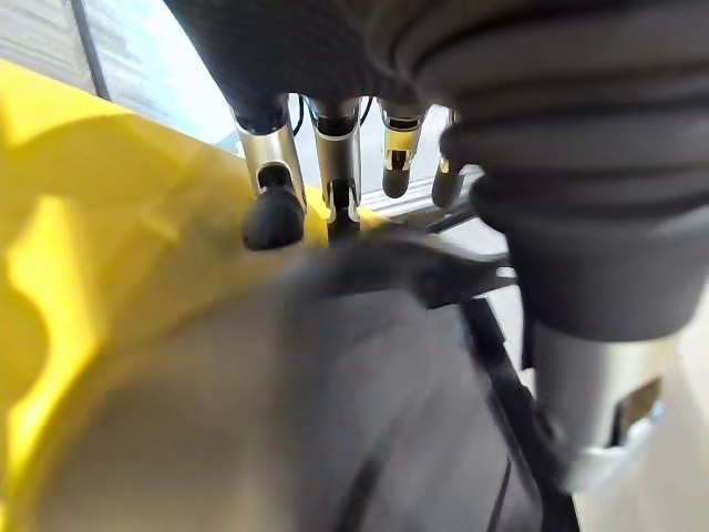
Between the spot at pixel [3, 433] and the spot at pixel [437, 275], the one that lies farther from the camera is the spot at pixel [437, 275].
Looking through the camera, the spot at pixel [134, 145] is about 15.9 cm away.
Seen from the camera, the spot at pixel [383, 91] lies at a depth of 8.0 cm.
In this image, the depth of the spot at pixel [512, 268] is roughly 7.4 cm.
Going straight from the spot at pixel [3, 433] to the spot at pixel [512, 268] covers 15.1 cm.
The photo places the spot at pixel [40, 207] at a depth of 13.1 cm.
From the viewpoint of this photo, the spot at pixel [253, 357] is 16.1 cm away.
